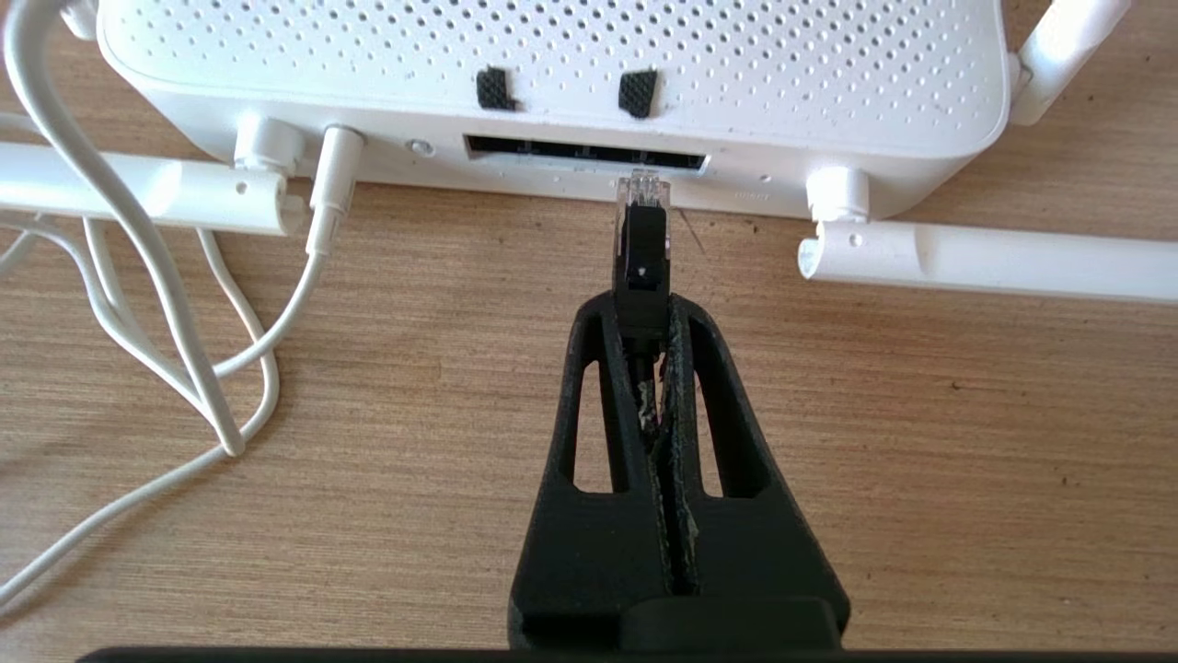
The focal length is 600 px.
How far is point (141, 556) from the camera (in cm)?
14.6
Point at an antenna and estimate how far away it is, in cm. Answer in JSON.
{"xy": [1065, 52], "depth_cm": 14.4}
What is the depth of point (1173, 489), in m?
0.160
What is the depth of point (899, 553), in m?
0.154
